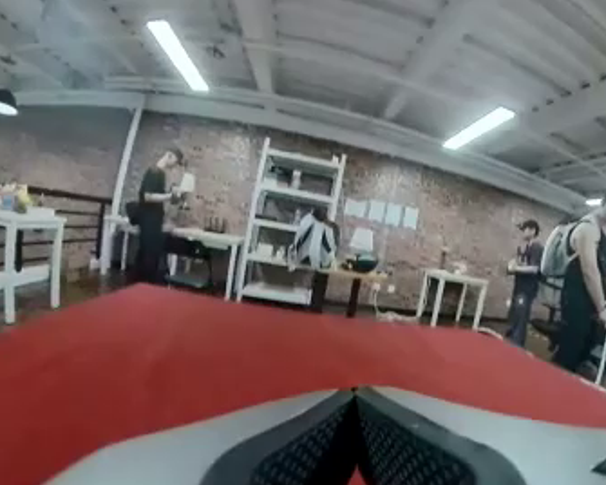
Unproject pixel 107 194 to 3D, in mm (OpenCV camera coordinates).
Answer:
(-2927, -698, 3756)

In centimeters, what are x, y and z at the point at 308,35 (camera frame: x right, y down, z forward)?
(-2.4, -214.4, 245.5)

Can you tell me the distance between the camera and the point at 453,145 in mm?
2884

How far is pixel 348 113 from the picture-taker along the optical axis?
3248mm

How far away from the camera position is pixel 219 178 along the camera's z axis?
3.831 meters

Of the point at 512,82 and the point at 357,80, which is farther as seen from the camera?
the point at 357,80

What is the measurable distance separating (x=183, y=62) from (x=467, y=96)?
314.0 cm

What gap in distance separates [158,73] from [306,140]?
2394mm

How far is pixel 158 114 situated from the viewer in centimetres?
377.6

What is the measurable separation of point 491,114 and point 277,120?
2778mm

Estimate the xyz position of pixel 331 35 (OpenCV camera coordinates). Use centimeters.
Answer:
(21.1, -208.9, 236.2)

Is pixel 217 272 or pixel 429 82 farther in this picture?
pixel 217 272

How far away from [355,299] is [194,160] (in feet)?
9.765

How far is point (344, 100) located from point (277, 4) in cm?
184.0

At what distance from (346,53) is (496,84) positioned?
168.1 cm

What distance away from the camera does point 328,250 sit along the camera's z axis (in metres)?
2.030

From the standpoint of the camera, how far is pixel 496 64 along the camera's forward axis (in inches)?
76.38

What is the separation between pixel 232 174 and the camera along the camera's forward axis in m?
3.833

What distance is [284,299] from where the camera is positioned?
340.4 cm

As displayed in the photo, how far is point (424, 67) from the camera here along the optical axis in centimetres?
209.3
